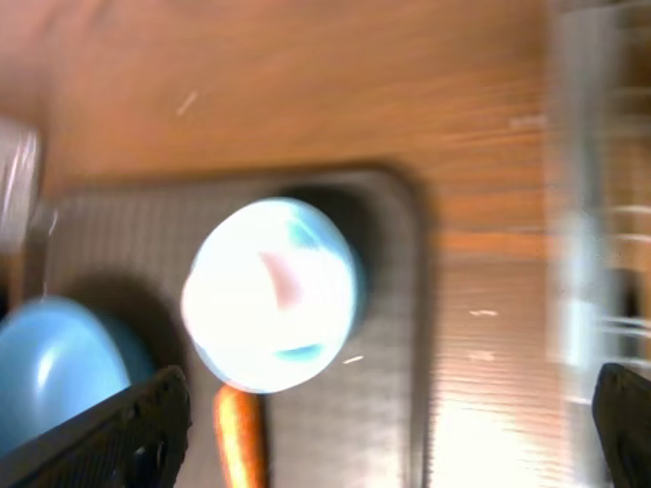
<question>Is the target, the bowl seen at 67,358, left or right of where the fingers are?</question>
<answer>Left</answer>
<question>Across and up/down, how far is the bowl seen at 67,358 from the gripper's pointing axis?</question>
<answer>Left by 0.292 m, down by 0.194 m</answer>
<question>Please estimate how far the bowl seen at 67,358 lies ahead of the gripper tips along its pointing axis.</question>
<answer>0.247 m</answer>
